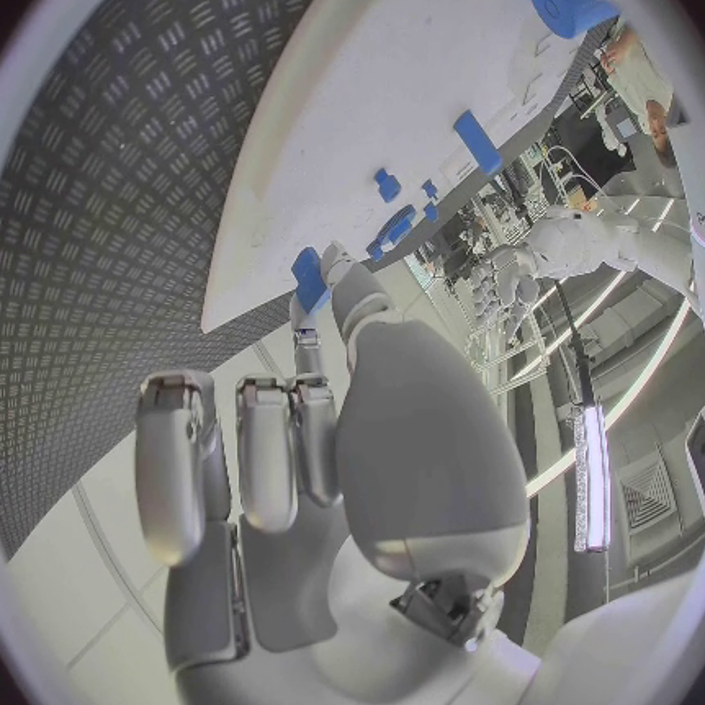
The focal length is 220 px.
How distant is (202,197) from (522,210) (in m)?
0.995

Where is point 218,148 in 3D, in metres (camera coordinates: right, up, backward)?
(-0.050, 0.062, -0.061)

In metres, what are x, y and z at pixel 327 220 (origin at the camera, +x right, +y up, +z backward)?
(-0.019, 0.082, -0.160)

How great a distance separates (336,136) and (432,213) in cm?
31.0

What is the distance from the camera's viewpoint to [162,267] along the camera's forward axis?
3.25 inches

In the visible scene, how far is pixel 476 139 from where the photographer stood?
0.364 ft

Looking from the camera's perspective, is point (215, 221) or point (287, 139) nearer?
point (287, 139)

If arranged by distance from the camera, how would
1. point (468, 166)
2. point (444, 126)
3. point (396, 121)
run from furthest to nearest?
point (468, 166) → point (444, 126) → point (396, 121)

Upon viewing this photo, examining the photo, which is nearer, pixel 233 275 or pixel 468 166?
pixel 233 275

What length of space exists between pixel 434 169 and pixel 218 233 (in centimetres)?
22.3

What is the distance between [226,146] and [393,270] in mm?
1422

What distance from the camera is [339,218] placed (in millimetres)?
170

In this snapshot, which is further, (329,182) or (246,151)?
(329,182)

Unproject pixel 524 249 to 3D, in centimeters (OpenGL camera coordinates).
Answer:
(29.1, 14.1, -29.5)

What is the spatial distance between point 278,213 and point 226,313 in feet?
0.290

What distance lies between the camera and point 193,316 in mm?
137

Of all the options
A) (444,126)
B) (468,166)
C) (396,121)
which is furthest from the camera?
(468,166)

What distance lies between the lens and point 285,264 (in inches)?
6.85

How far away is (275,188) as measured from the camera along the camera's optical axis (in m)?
0.079

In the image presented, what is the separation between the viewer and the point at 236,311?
0.177 metres

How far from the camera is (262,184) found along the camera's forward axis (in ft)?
0.246

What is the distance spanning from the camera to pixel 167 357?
0.145m

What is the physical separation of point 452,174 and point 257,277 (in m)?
0.259
